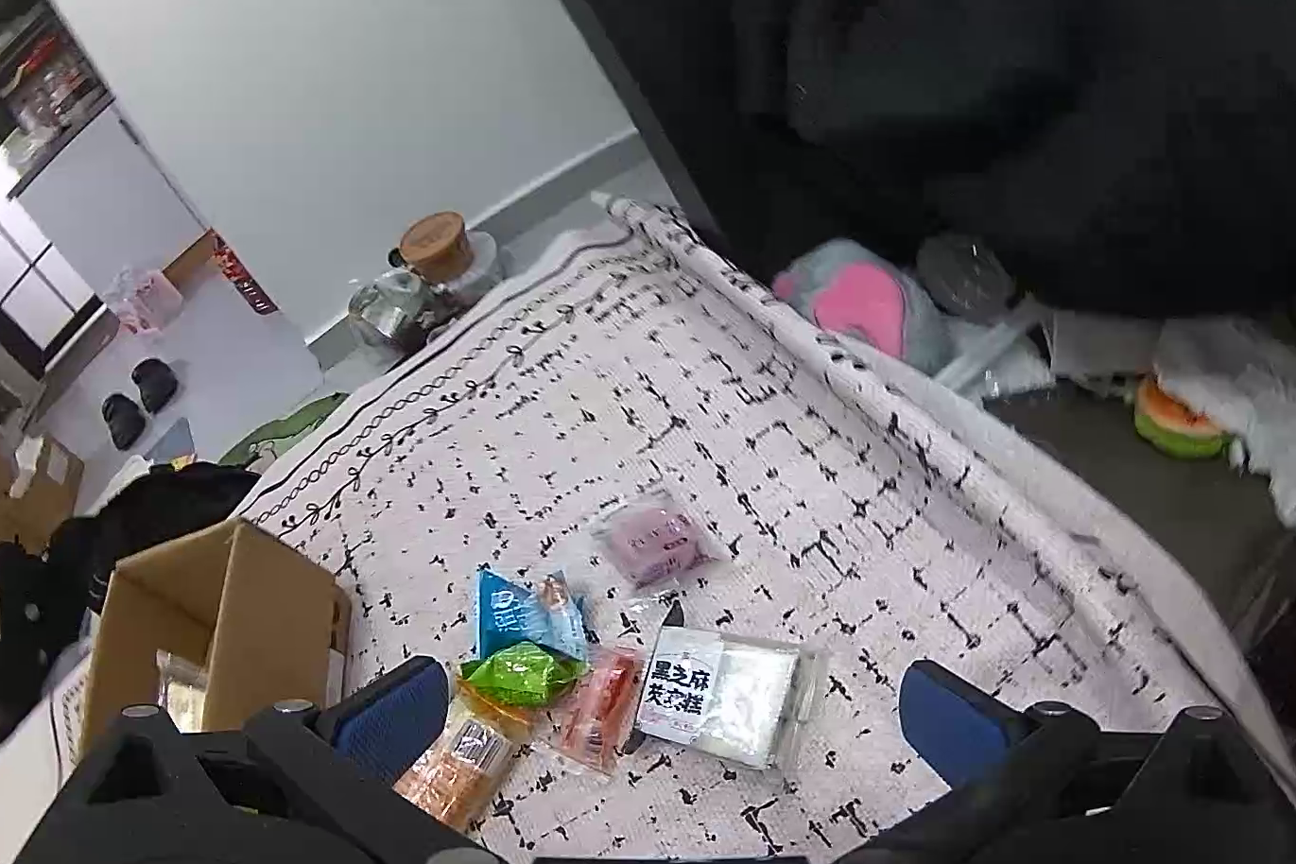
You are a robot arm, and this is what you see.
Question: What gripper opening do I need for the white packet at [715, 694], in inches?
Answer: 2.6

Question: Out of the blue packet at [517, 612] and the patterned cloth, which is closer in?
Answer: blue packet

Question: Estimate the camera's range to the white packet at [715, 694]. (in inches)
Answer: 11.0

